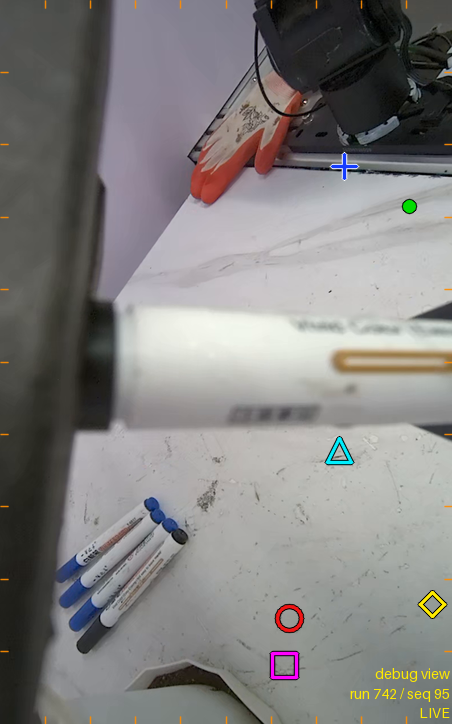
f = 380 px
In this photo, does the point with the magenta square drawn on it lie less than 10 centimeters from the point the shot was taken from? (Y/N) N.
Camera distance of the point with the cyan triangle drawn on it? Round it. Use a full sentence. Judging by eye, the point with the cyan triangle drawn on it is 28 centimeters from the camera.
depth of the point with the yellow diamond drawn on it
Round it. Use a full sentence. The distance from the camera to the point with the yellow diamond drawn on it comes out to 21 centimeters.
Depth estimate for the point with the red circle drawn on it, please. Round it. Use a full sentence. The point with the red circle drawn on it is at a depth of 25 centimeters.
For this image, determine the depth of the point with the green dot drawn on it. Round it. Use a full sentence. The point with the green dot drawn on it has a depth from the camera of 33 centimeters.
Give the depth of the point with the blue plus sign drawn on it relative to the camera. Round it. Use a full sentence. The z-distance from the camera to the point with the blue plus sign drawn on it is 41 centimeters.
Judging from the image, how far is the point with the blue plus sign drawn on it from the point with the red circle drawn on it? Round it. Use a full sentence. The estimated distance from the point with the red circle drawn on it to the point with the blue plus sign drawn on it is 41 centimeters.
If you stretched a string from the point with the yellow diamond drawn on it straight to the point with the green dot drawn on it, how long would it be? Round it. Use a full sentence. The point with the yellow diamond drawn on it and the point with the green dot drawn on it sit about 29 centimeters from each other.
